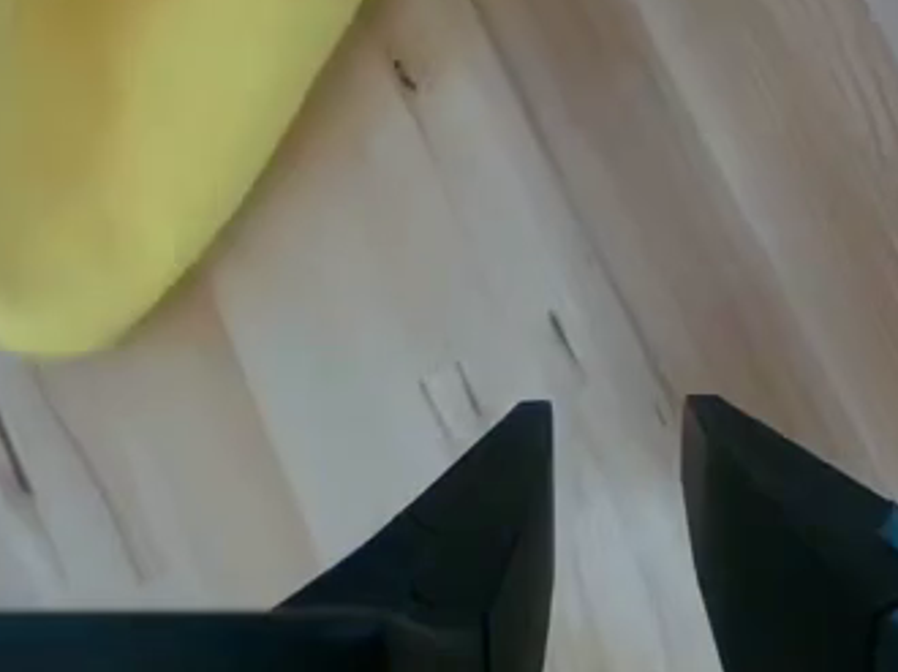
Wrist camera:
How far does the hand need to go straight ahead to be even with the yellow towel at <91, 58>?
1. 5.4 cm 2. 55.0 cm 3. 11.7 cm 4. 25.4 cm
3
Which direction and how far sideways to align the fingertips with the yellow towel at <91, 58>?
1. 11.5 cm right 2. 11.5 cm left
2
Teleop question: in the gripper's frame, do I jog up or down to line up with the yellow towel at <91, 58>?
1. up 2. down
1
